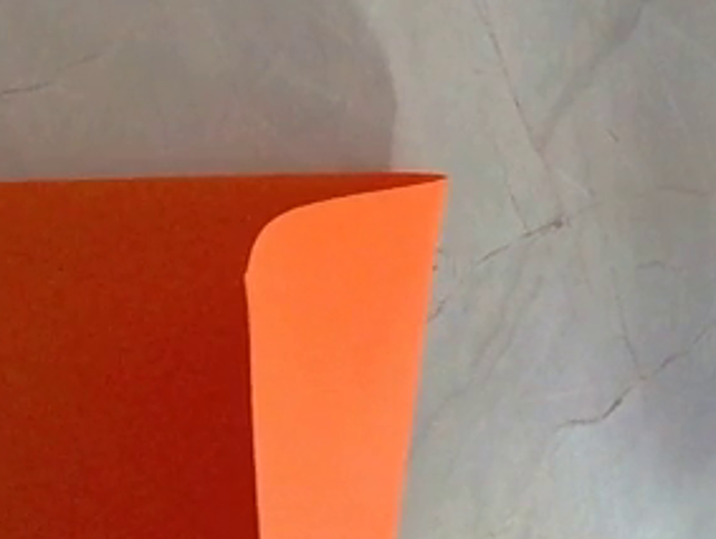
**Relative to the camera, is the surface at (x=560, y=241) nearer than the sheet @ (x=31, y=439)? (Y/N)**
N

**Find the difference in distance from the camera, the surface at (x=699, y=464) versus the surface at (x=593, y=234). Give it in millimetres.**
The depth of the surface at (x=699, y=464) minus the depth of the surface at (x=593, y=234) comes out to 62 millimetres.

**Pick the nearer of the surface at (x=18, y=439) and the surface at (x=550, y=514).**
Of the surface at (x=18, y=439) and the surface at (x=550, y=514), the shallower in depth is the surface at (x=18, y=439).

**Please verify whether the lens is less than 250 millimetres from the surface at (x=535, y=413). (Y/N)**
Y

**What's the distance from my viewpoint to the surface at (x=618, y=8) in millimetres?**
The surface at (x=618, y=8) sits 195 millimetres from the camera.

